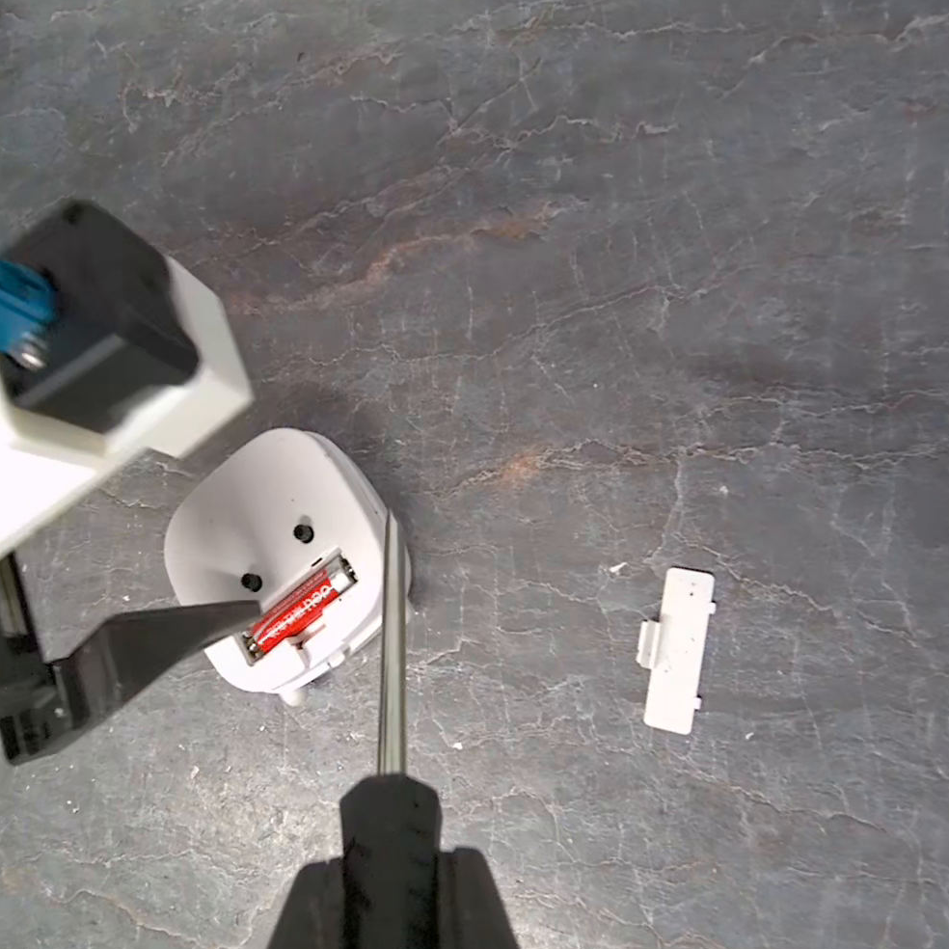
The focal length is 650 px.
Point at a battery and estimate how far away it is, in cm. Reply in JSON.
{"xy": [294, 615], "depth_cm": 26.8}
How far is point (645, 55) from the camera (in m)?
0.275
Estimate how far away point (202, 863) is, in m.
0.306
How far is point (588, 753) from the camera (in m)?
0.257
